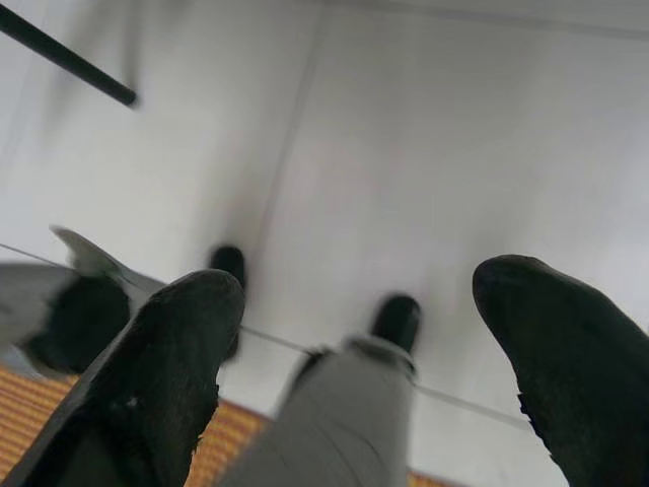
Quick one: depth of the spot at pixel (437, 411)?
55.4 centimetres
Quick one: depth of the spot at pixel (189, 460)?
7.5 centimetres
Quick one: depth of the spot at pixel (424, 289)?
58.0 centimetres
Quick one: depth of the spot at pixel (429, 290)?
57.9 centimetres
Quick one: depth of the spot at pixel (21, 284)?
30.5 centimetres
Quick one: depth of the spot at pixel (17, 164)?
79.8 centimetres
How far back from the lens is the spot at pixel (40, 156)?
78.9 centimetres
Length of the straight line joining the spot at pixel (189, 460) and the spot at pixel (21, 284)?
30.7 centimetres
